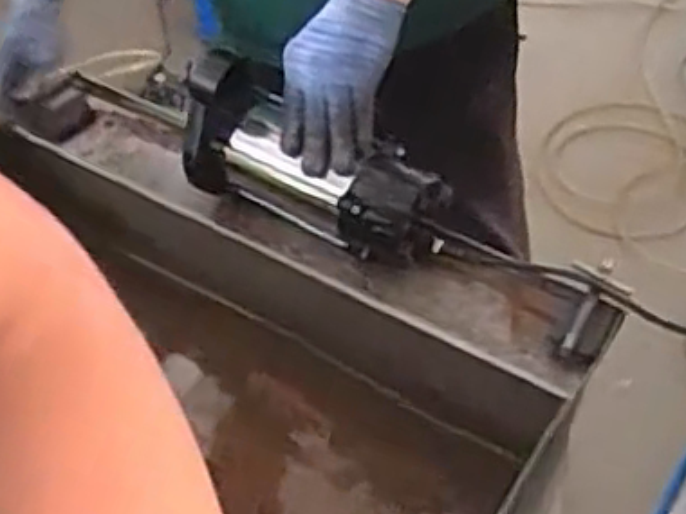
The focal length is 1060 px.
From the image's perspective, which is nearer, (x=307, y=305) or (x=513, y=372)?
(x=513, y=372)

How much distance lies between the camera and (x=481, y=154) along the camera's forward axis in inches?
46.05

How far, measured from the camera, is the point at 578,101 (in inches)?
80.12

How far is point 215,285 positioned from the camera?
1.091 m

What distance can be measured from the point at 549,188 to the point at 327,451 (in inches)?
35.83

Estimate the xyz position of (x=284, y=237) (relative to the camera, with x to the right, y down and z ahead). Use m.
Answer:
(-0.056, -0.019, 1.004)

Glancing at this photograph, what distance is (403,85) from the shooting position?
45.06 inches

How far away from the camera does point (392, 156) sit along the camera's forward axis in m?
0.932

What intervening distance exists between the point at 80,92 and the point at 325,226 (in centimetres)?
36.7

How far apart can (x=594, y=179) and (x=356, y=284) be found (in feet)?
3.470

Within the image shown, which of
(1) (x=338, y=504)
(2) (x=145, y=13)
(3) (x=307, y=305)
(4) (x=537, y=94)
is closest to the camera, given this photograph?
(3) (x=307, y=305)

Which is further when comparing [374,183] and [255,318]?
[255,318]

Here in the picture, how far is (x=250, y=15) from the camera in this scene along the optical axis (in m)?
1.082

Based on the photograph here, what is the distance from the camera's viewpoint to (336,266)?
3.234 ft

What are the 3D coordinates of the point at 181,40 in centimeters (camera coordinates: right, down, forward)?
(-37.3, -50.0, 240.5)

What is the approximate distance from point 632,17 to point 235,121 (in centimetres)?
148.8

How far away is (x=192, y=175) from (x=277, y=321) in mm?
168

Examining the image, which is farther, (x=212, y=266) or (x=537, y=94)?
(x=537, y=94)

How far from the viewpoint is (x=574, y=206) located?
186.6 cm

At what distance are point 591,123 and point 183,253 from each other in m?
1.142

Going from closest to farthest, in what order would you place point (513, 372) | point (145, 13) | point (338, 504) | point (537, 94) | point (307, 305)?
point (513, 372), point (307, 305), point (338, 504), point (145, 13), point (537, 94)

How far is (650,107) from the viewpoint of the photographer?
203.5 cm

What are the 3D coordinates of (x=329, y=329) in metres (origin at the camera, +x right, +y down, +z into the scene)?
(-0.013, 0.067, 1.006)
